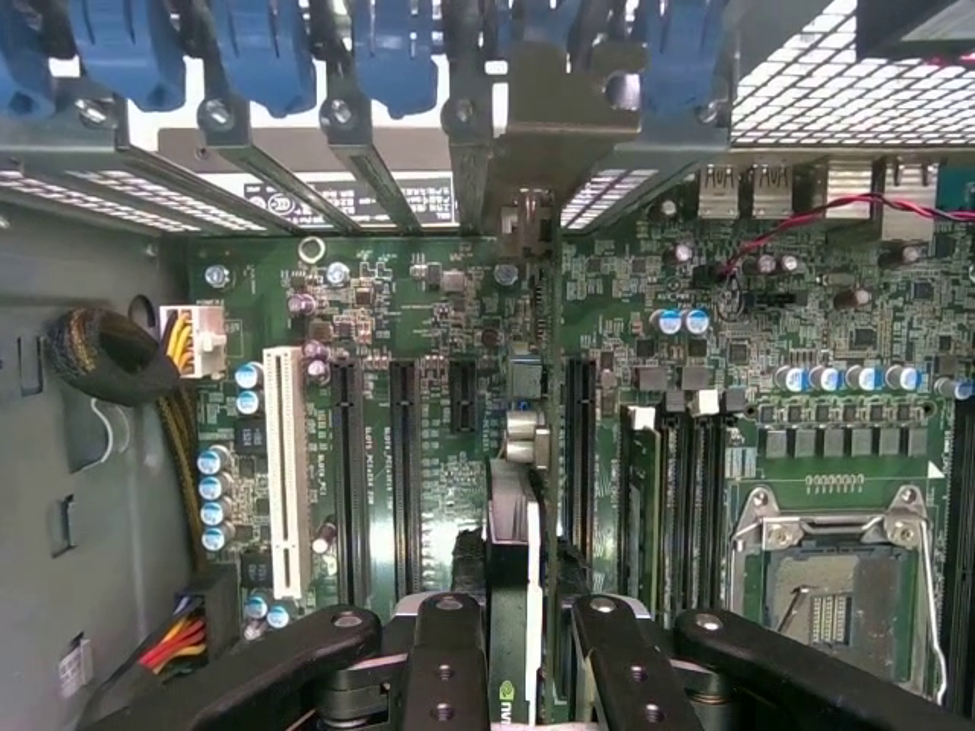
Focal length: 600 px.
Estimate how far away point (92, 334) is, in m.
0.149
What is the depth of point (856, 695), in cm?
7.8
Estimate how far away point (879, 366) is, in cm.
21.5
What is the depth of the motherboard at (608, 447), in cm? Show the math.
True span ≈ 27.3 cm
Edges: (200, 433), (949, 459)
Span in pixels = √((949 − 200)² + (459 − 433)²) = 749 px
Distance from the camera = focal length × true span ÷ span in pixels = 600 × 27.3 ÷ 749 = 21.9 cm
